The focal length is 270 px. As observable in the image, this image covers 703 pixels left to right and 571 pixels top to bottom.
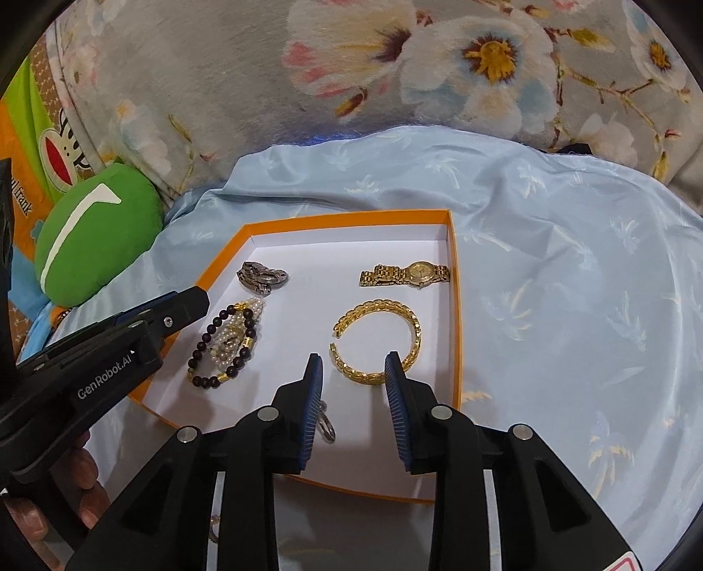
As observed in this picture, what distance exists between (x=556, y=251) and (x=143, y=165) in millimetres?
662

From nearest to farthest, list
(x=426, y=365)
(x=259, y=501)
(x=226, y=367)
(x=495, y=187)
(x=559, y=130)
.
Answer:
(x=259, y=501), (x=426, y=365), (x=226, y=367), (x=495, y=187), (x=559, y=130)

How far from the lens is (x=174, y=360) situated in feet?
0.589

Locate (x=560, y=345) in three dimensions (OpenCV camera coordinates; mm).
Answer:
(128, 31, 131)

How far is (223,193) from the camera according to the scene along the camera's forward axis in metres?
0.357

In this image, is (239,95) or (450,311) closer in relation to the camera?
(450,311)

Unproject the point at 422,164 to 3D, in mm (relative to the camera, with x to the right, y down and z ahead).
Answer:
(74, -140, 262)

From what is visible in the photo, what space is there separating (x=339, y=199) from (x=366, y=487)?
25.4 centimetres

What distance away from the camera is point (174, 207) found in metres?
0.451

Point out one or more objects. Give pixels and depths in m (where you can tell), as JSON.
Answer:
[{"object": "gold watch", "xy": [407, 275], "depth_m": 0.197}, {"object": "silver bracelet", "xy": [262, 276]}, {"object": "open gold bangle", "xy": [378, 341]}, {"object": "silver ring", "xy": [326, 424]}, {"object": "dark beaded bracelet", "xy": [244, 352]}]

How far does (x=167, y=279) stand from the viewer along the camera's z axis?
0.270m

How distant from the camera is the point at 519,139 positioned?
0.930 feet

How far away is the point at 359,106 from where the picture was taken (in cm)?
29.7

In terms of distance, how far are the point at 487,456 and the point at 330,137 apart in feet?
1.267

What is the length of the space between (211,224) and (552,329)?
0.404 meters

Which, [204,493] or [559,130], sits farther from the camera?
[559,130]

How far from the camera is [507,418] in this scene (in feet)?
0.377

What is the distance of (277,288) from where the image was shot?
0.745 feet
